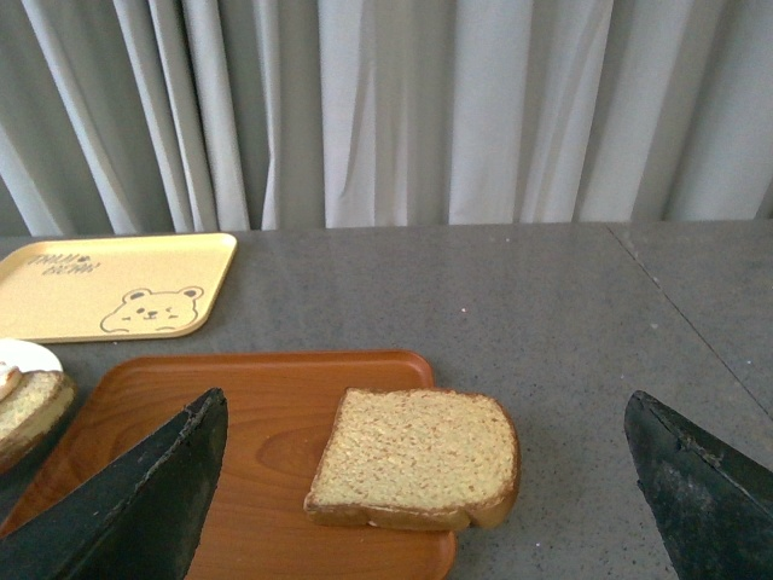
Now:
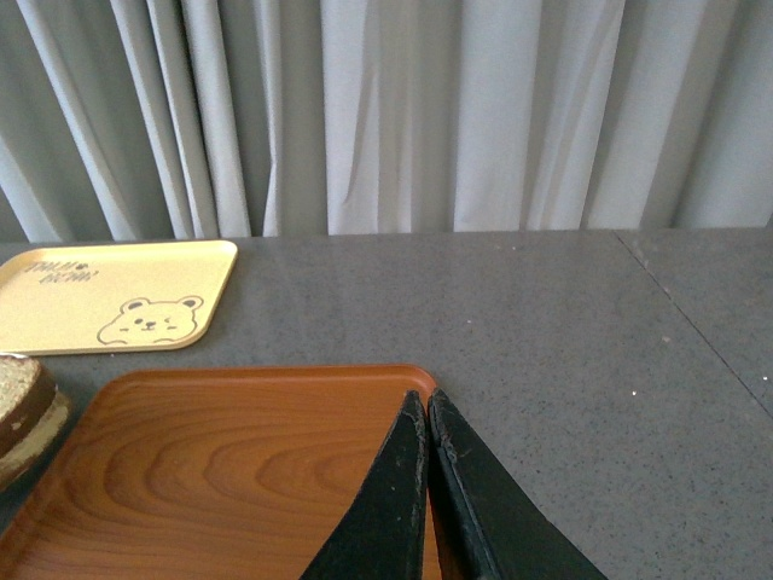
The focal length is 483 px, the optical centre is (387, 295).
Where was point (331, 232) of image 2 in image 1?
[329, 225]
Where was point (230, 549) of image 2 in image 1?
[231, 522]
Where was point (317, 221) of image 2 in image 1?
[314, 215]
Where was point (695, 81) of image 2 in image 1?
[682, 77]
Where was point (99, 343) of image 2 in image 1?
[102, 332]
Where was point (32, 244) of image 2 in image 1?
[33, 238]
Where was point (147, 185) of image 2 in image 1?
[148, 179]
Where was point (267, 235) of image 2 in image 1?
[266, 228]
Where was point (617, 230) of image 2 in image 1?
[609, 223]
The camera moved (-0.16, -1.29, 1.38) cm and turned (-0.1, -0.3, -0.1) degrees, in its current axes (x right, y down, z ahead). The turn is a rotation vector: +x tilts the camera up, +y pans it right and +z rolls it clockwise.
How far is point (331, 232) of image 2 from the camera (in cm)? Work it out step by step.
Match in image 1: (329, 225)
Lens distortion: small
Corrected for the turn = (329, 225) rotated by (0.1, 0.3, 0.1) degrees = (332, 224)
Parallax in y = 224 - 232 = -8 px, too small to triangulate
Estimated depth ~ 70.8 cm
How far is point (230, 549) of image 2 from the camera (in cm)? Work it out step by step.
Match in image 1: (231, 522)
Lens distortion: small
Corrected for the turn = (231, 522) rotated by (0.1, 0.3, 0.1) degrees = (234, 520)
Parallax in y = 520 - 549 = -29 px
Pixels from centre = 520 - 295 = 225 px
Depth = (focal length * move down - pixels from centre * move ahead) / parallax = (483 * (-1.29) - 225 * 1.38) / (-29) = (-623.07 - 310.5) / (-29) = -933.57 / (-29) = 32.2 cm
